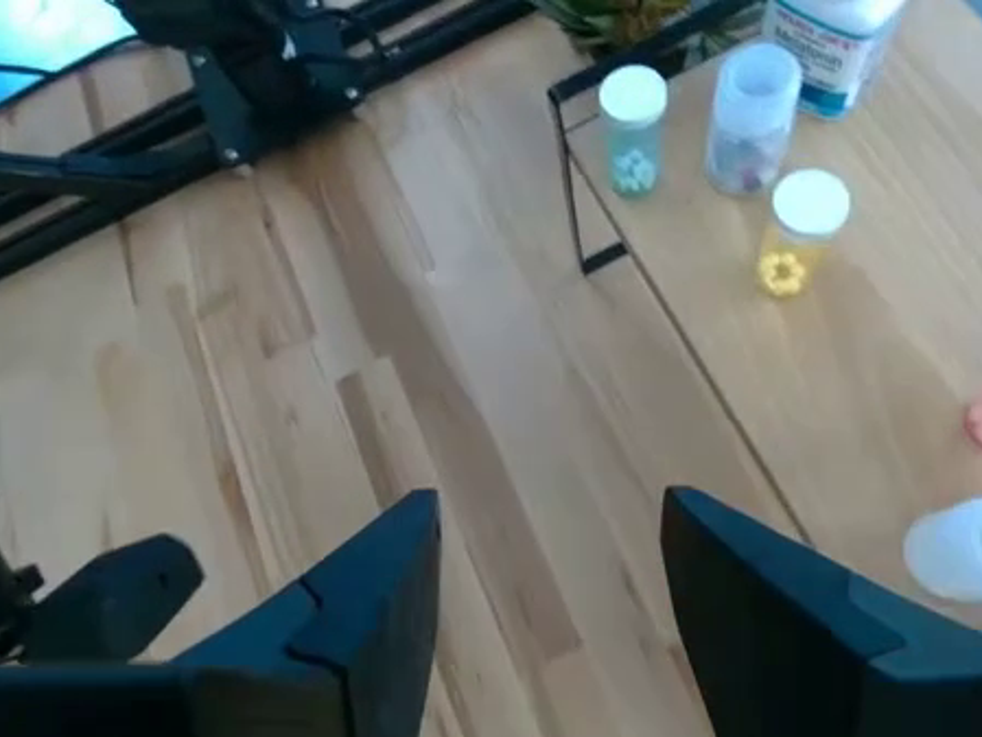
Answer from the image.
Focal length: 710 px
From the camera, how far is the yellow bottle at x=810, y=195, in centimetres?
25.7 centimetres

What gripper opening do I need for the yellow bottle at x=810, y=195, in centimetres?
2.2 centimetres

